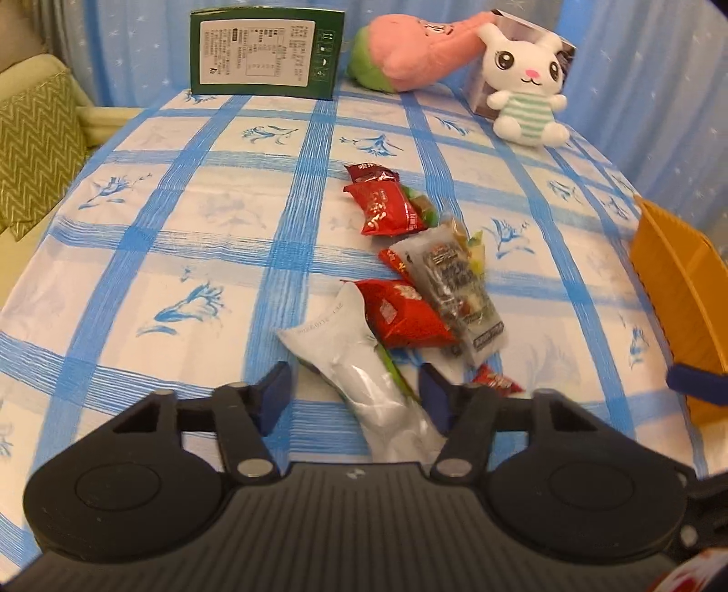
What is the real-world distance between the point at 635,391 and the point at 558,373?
0.292 ft

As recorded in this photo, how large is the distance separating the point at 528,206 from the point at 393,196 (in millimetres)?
174

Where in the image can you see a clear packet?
(455,282)

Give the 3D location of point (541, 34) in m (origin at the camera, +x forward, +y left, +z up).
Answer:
(0.351, -0.284, 0.386)

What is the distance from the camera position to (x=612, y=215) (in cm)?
35.9

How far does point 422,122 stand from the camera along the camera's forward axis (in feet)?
1.334

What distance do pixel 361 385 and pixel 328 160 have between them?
229 millimetres

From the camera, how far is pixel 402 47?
39.1 cm

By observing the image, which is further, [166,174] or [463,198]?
[463,198]

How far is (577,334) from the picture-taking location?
22.2 centimetres

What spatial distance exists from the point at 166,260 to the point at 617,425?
0.337 metres

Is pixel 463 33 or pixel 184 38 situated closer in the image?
pixel 463 33

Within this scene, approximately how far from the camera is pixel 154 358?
163mm

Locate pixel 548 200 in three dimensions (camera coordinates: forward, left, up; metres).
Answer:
(0.338, -0.223, 0.101)

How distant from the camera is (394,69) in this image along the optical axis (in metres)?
0.389

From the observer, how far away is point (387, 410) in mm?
139

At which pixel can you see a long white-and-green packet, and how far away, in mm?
(351, 364), 151 mm

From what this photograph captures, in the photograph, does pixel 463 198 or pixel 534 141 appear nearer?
pixel 463 198

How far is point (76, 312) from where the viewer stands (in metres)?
0.166
